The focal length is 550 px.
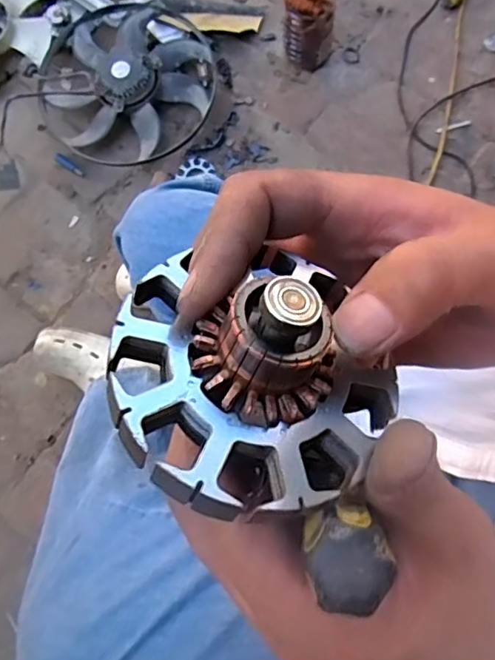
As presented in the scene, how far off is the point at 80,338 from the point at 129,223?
1.402 ft

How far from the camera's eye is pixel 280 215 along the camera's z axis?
0.166 meters

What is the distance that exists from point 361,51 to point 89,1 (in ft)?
1.887

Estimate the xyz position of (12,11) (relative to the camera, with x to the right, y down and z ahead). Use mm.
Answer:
(-480, -653, 1078)

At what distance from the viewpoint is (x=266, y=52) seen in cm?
105.4

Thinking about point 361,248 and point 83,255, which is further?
point 83,255

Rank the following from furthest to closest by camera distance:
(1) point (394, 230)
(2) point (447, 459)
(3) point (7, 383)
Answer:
(3) point (7, 383) > (2) point (447, 459) > (1) point (394, 230)

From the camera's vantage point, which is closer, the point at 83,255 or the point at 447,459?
the point at 447,459

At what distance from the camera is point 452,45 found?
1027 mm

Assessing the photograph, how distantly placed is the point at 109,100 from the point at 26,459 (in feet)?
2.098

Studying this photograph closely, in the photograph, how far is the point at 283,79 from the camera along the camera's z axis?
3.437ft

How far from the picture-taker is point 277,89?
1.044 meters

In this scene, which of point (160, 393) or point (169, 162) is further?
point (169, 162)

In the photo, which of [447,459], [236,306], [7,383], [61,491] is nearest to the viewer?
[236,306]

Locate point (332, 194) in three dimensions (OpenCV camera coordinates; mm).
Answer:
(27, -43, 170)

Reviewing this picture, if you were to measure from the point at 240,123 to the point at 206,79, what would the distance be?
11.5 centimetres

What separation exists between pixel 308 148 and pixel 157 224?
0.625 metres

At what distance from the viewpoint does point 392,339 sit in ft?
0.457

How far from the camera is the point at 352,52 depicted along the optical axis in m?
1.040

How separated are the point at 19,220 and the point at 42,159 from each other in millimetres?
123

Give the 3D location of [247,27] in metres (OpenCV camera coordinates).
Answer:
(-0.002, -0.620, 1.045)

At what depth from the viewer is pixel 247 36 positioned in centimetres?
106.0

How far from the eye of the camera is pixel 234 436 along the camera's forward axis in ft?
0.455
